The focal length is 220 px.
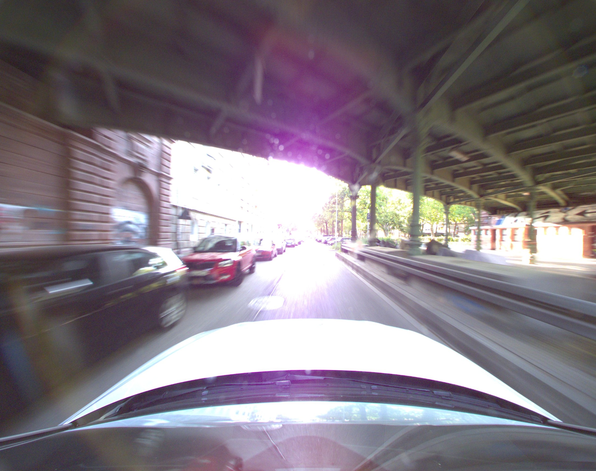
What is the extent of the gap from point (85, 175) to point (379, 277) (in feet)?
32.1

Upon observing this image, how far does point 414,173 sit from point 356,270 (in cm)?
441

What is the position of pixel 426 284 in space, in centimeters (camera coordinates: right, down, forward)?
(254, 101, 457)

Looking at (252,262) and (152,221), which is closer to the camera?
(252,262)

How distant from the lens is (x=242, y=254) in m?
7.62

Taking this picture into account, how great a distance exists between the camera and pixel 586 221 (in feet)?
55.2

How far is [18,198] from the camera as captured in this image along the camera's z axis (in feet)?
18.5

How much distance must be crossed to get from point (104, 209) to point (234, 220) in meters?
15.9

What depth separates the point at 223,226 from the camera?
20.5m

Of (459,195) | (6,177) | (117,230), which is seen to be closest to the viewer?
(6,177)

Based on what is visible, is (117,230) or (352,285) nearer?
(352,285)

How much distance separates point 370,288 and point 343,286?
755mm

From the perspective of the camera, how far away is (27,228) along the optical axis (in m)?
5.82

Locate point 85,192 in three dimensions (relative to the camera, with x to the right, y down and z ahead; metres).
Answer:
(-6.93, -1.32, 7.14)

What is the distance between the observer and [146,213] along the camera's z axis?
35.1 ft

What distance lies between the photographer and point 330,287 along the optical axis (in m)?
6.71

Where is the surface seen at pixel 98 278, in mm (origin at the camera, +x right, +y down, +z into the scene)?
(-2748, 588, 3017)

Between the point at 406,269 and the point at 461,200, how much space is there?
64.2ft

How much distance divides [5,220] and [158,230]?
553 centimetres

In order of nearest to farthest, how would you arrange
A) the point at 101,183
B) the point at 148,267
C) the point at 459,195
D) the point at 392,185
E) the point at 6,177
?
the point at 148,267, the point at 6,177, the point at 101,183, the point at 392,185, the point at 459,195

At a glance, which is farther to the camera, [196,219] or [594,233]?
[594,233]

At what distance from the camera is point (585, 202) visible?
23.6 metres

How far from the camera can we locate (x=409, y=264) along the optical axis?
5.10m
